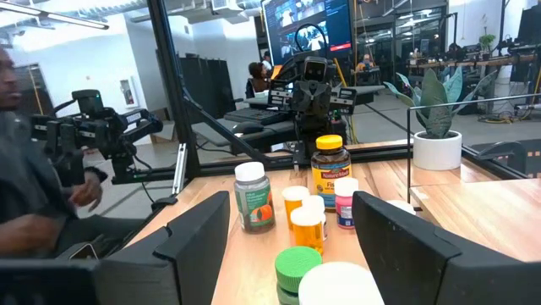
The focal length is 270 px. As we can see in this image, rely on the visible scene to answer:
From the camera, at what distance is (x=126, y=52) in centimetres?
419.5

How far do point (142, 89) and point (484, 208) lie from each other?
4766mm

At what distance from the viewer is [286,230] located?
0.479 meters

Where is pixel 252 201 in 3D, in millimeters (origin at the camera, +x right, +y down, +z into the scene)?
(-30, 78, 460)

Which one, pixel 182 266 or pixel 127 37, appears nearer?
pixel 182 266

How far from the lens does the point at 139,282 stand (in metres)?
0.045

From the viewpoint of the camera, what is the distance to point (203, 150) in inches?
35.99

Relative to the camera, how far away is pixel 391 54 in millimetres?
4190

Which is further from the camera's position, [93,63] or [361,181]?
[93,63]

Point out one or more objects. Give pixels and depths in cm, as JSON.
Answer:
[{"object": "green cap", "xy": [300, 264], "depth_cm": 25.1}]

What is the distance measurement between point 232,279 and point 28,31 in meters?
5.200

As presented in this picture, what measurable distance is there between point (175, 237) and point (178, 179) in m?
0.718

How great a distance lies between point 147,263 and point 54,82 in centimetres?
523.8

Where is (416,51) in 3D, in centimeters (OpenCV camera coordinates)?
(219.0, -154.2, 408.0)

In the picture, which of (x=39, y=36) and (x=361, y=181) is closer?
(x=361, y=181)

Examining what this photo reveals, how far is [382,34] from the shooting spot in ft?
13.660

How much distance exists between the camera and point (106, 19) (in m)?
4.021

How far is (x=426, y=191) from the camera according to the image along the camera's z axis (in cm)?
44.2
